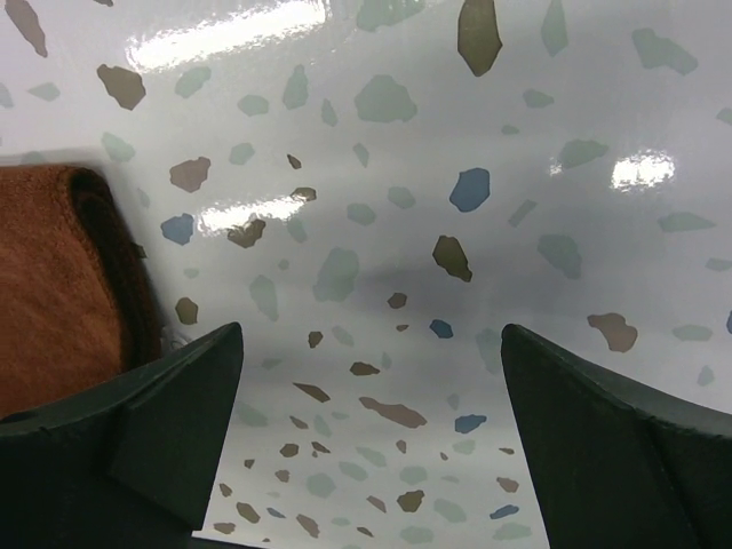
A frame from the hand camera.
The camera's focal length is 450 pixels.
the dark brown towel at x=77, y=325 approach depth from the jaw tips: 0.04 m
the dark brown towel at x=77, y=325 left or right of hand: Left
